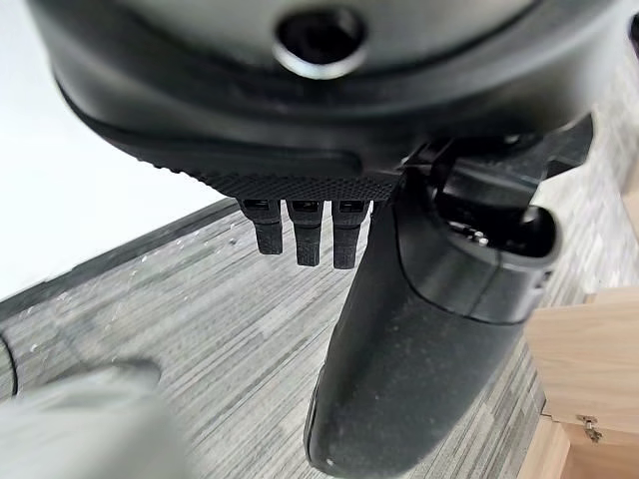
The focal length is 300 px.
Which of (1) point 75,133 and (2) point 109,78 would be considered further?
(1) point 75,133

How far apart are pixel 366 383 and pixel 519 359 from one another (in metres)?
1.20

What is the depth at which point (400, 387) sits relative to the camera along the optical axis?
0.208 ft

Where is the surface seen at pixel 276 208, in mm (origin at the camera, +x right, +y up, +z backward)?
(-23, 17, -122)

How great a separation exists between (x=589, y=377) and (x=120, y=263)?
1.29m

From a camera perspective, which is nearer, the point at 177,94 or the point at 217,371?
the point at 177,94

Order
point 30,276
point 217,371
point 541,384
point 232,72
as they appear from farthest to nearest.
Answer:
1. point 541,384
2. point 217,371
3. point 30,276
4. point 232,72

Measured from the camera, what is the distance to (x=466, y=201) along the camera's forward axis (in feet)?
0.20

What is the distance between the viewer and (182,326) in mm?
540

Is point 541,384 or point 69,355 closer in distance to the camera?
point 69,355

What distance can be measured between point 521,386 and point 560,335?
0.689 feet

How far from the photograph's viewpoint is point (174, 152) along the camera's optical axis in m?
0.06

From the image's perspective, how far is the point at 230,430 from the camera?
545 millimetres

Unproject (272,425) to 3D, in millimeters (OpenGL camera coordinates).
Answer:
(-119, -334, -581)

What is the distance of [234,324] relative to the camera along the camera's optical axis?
58.4 centimetres

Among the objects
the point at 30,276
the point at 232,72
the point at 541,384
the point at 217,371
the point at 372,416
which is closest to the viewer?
the point at 232,72

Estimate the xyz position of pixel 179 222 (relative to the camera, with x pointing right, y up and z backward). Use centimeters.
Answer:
(-29.1, 5.5, -56.9)

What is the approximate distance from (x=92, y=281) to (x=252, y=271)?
0.851ft

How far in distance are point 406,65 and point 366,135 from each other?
0.01 m

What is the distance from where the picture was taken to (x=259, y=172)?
6.3cm

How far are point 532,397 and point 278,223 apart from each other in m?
1.24

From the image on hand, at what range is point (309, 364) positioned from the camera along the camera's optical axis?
25.34 inches

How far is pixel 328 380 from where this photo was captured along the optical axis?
0.07 metres
